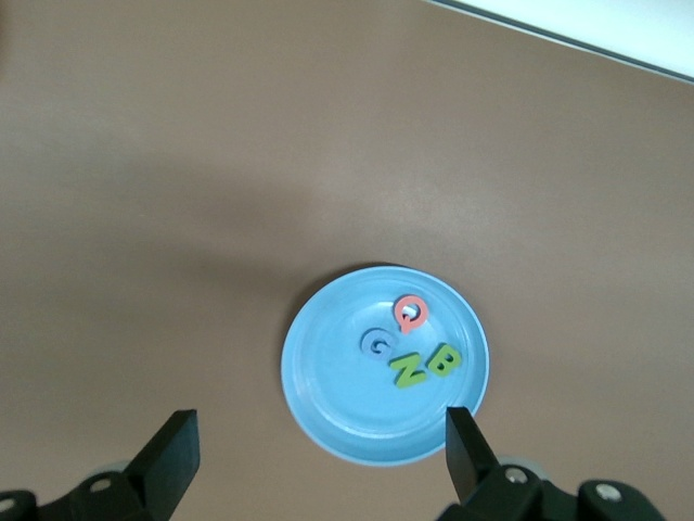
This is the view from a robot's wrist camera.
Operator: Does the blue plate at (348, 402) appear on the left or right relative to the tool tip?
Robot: right
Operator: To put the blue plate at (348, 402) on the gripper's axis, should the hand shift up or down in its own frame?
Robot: down
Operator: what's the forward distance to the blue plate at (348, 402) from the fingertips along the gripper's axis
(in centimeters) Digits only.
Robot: 24.4
